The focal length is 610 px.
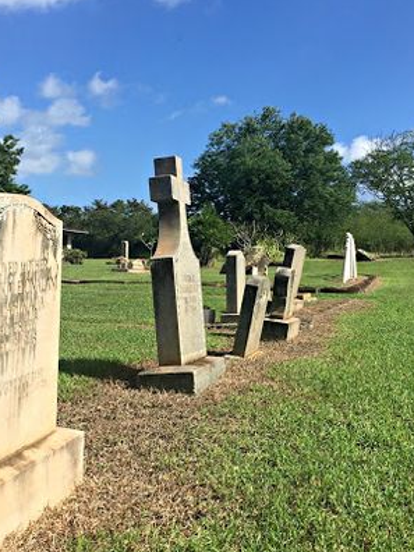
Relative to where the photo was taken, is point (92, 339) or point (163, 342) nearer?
point (163, 342)

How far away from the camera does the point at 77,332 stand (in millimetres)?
9968

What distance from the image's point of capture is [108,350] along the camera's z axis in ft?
26.8

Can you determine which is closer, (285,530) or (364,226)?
(285,530)

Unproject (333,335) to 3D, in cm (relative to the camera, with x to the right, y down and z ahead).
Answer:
(211, 100, 1039)

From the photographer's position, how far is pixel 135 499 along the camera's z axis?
3261 millimetres

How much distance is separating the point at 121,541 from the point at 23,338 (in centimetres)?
116

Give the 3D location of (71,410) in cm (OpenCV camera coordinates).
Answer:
(-117, 117, 517)

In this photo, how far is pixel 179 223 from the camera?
6.83 meters

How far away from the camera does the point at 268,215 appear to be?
4914cm

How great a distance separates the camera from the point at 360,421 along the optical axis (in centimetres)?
493

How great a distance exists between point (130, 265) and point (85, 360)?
2810cm

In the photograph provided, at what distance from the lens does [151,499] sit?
128 inches

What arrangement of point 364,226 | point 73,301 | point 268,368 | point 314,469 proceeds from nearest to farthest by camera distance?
point 314,469 < point 268,368 < point 73,301 < point 364,226

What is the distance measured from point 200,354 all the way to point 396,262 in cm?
3611

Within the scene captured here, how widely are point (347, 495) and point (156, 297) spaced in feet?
11.7

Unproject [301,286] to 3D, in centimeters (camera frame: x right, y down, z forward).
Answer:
(338, 40, 2233)

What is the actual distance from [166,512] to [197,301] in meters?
4.01

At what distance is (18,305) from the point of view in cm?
309

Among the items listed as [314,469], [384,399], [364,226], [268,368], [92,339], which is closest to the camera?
[314,469]

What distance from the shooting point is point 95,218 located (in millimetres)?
70746

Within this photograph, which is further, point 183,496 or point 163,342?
point 163,342

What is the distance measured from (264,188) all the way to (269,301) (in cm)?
4072
